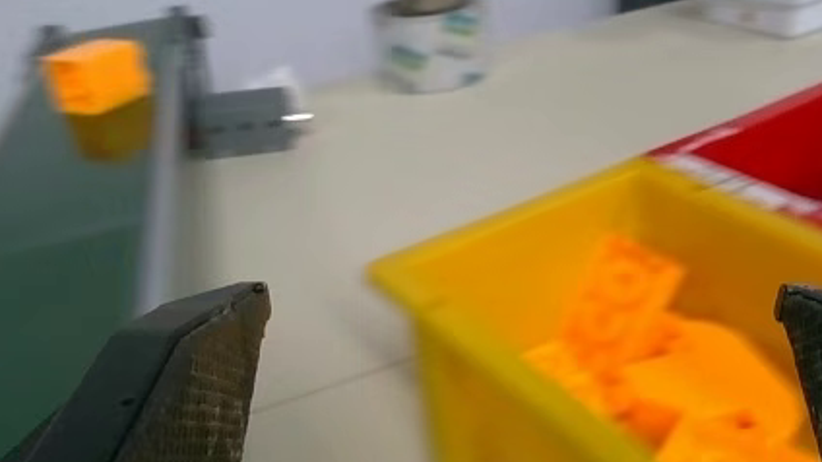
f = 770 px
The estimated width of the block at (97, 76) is 5.4 cm.
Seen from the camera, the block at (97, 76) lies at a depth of 42.7 cm.
